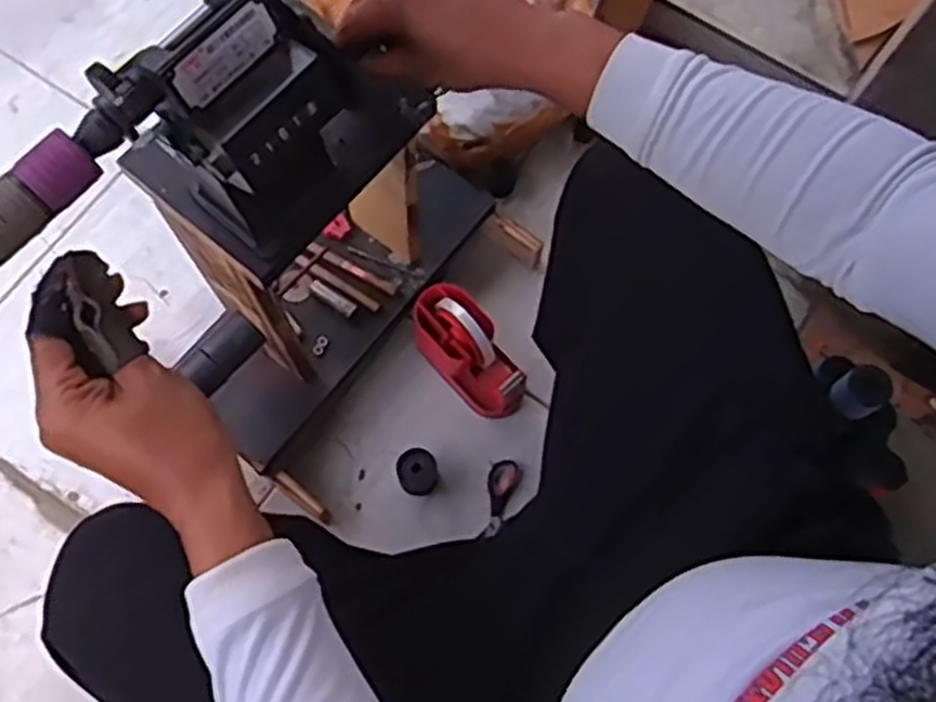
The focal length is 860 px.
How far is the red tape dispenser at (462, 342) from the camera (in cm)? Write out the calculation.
Opposite edges: (420, 294), (518, 408)
True size ≈ 16.6 cm
Size in the image = √((518 − 420)² + (408 − 294)²) = 150 px
Distance from the camera = focal length × true size ÷ size in the image = 860 × 16.6 ÷ 150 = 95.2 cm
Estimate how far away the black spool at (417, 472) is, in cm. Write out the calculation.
Opposite edges: (417, 447), (417, 496)
True size ≈ 5.3 cm
Size in the image = 496 − 447 = 49 px
Distance from the camera = focal length × true size ÷ size in the image = 860 × 5.3 ÷ 49 = 93.0 cm
